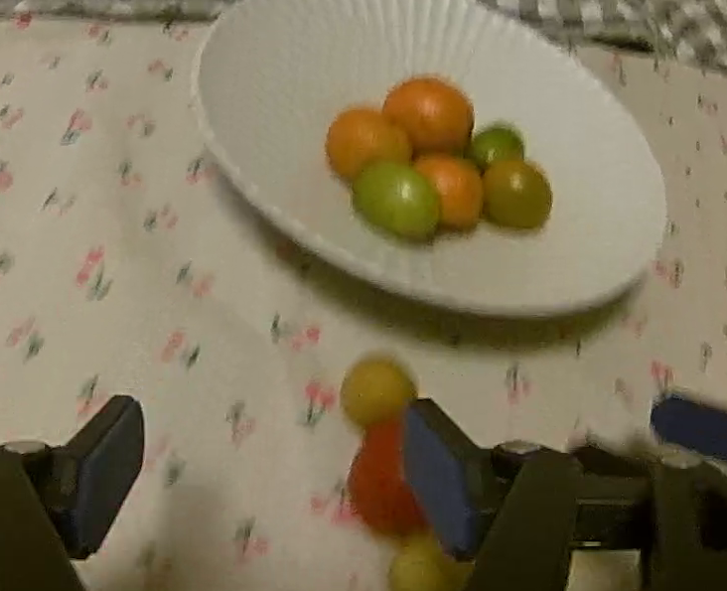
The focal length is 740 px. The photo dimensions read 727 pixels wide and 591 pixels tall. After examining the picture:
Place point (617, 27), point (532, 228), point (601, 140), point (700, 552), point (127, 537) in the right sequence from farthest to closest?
point (617, 27) → point (601, 140) → point (532, 228) → point (127, 537) → point (700, 552)

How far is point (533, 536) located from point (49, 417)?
0.182 metres

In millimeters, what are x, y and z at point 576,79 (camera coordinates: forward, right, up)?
(366, 114, 110)

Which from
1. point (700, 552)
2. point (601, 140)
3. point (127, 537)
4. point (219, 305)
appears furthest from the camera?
point (601, 140)

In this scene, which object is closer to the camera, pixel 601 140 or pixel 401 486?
pixel 401 486

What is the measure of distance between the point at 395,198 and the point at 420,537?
122 mm

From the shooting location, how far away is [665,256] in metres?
0.354

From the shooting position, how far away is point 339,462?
24.0cm

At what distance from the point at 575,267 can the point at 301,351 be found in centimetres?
11.4

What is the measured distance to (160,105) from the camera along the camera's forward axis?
31.8cm

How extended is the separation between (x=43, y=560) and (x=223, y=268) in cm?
20.9

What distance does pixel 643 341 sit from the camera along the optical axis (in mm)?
313

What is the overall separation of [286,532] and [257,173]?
12.6cm

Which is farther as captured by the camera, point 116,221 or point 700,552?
point 116,221

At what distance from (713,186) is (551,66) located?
0.432ft

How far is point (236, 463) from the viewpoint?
0.229 meters

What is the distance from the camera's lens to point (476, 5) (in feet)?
1.232

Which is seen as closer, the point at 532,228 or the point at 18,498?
the point at 18,498

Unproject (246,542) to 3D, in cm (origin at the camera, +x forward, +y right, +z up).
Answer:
(21.4, -3.4, -7.5)

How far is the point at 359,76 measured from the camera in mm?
350

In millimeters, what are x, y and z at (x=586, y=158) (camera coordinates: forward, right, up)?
(344, 109, 65)

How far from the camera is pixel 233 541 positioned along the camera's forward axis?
0.698ft

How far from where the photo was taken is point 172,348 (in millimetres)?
245
